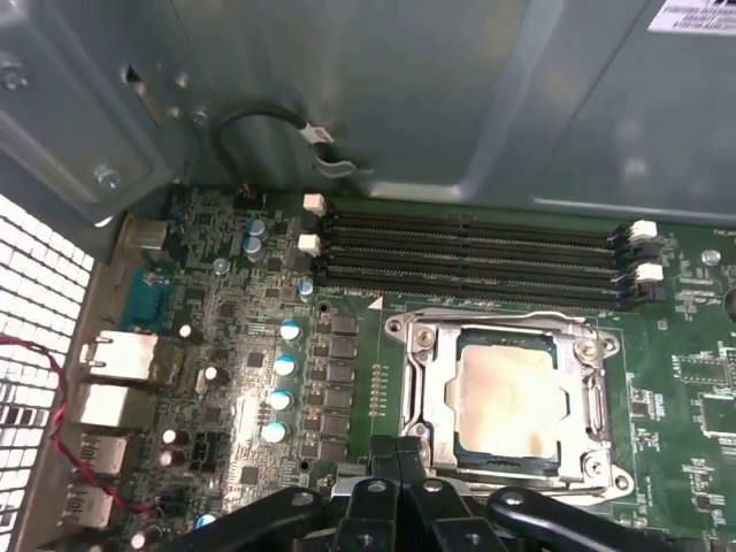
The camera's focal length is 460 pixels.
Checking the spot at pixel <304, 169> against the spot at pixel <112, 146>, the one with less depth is the spot at pixel <112, 146>.
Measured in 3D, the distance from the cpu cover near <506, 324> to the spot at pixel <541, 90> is 96 mm.
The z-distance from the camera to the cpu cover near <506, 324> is 200 mm.
